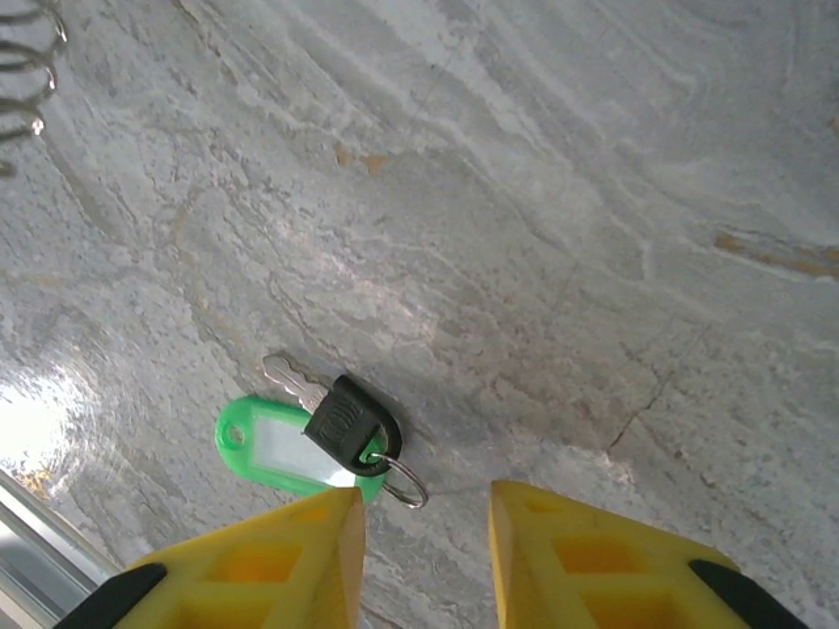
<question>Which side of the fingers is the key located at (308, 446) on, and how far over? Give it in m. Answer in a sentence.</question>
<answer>To be in line with the key located at (308, 446), the fingertips should slide 0.029m to the left.</answer>
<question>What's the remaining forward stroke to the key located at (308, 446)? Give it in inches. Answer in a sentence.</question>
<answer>The approach depth from the fingertips to the key located at (308, 446) is about 1.3in.</answer>
